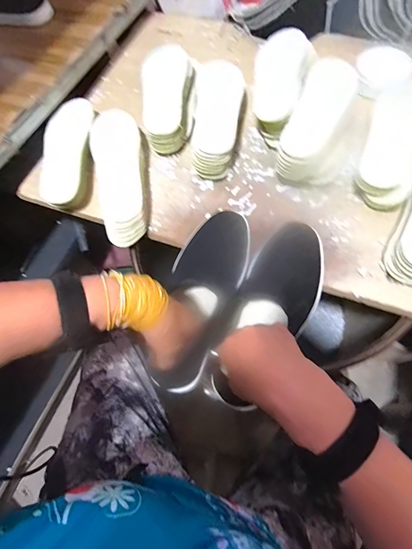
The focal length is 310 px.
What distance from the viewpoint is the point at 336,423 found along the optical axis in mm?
221

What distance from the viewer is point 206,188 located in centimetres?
54.9

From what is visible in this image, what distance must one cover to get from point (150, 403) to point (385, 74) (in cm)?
71.6

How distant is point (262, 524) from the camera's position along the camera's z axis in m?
0.368

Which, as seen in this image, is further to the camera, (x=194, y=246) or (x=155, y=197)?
(x=155, y=197)

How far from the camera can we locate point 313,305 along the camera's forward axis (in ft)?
1.431

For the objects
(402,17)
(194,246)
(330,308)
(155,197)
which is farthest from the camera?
(330,308)

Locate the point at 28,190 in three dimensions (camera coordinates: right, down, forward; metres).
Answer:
(-0.344, -0.163, 0.600)

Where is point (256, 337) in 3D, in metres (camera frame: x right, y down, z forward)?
(0.047, 0.059, 0.291)

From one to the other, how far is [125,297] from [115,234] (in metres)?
0.240

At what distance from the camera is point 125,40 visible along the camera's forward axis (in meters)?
0.742

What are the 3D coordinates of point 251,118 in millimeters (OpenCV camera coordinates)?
(89, -303, 600)

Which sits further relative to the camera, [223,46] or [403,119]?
[223,46]

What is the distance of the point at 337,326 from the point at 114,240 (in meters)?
0.692

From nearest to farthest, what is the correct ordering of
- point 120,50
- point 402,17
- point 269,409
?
point 269,409 → point 402,17 → point 120,50

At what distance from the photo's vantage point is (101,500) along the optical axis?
24.5 cm

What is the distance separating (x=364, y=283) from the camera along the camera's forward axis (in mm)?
456

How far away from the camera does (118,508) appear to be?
0.792ft

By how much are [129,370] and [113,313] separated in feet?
1.008

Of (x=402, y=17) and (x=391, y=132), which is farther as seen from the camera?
(x=402, y=17)

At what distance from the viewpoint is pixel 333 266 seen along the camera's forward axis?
1.540ft

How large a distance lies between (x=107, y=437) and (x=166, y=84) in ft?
1.983

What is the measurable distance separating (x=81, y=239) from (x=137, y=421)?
1.571 feet
